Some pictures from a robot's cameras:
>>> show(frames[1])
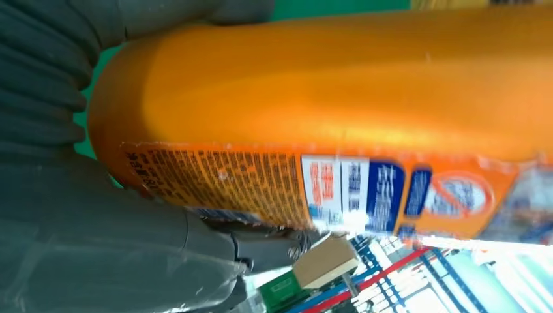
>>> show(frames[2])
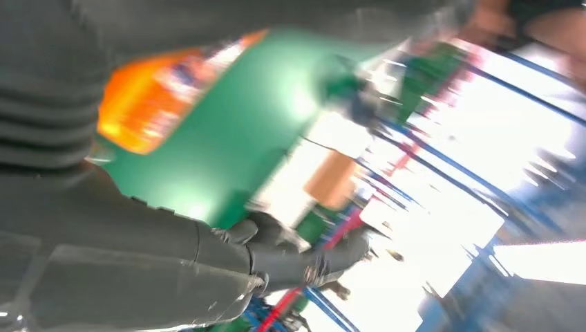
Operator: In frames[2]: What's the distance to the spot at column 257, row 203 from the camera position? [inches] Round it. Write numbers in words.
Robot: Thirty-six inches
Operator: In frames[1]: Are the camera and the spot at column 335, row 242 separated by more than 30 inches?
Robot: Yes
